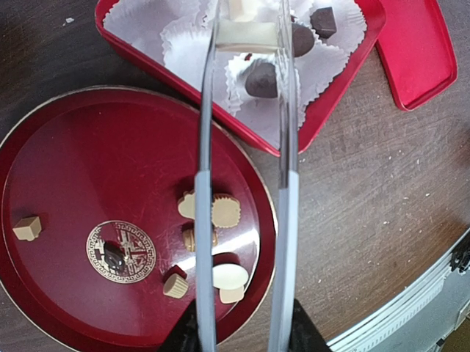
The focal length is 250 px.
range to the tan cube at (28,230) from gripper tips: 21 cm
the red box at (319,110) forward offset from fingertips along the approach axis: 13 cm
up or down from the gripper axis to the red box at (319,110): Up
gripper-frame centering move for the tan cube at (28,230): Left by 20 cm, then down by 2 cm
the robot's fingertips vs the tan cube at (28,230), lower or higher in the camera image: Lower
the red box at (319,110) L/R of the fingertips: Right
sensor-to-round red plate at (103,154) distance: 19 cm
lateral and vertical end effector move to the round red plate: Left by 12 cm, then up by 3 cm
